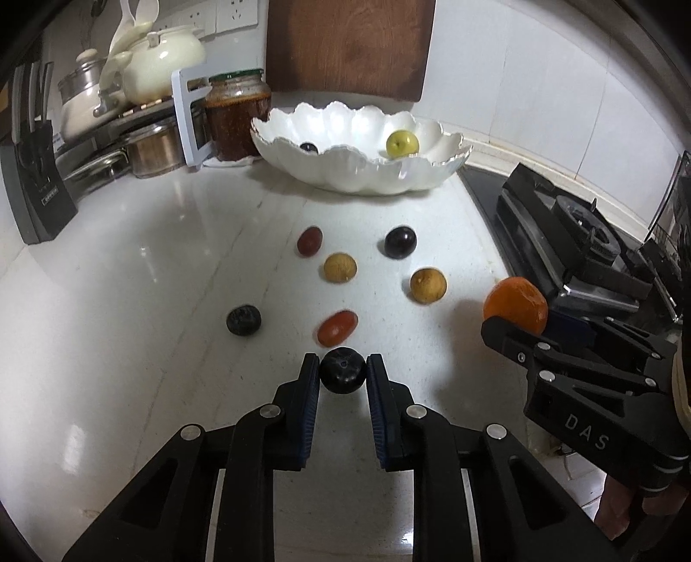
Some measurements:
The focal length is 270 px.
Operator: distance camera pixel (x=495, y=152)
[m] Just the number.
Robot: 0.401
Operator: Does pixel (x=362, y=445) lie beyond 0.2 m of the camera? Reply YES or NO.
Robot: NO
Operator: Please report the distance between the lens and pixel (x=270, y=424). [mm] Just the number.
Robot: 68
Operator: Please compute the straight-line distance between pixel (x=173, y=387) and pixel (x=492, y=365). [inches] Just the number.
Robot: 8.2
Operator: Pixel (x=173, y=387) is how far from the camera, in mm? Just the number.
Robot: 134
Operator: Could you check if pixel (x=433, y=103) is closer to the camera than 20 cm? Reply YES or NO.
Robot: NO
